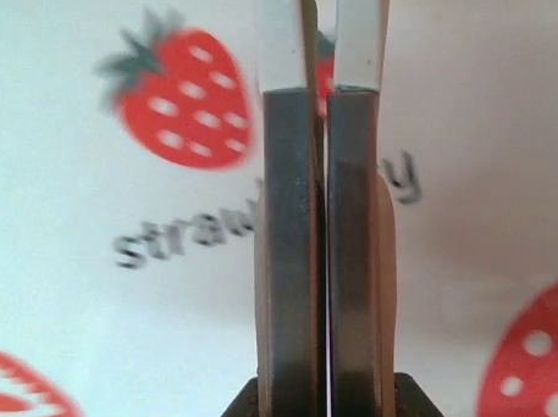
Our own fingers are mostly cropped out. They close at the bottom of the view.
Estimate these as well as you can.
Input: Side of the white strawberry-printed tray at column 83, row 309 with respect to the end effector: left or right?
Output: Left
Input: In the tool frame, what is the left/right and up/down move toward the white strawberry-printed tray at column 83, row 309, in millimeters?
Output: Left by 86 mm, down by 27 mm
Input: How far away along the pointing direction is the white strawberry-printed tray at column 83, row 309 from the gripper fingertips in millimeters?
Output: 69 mm
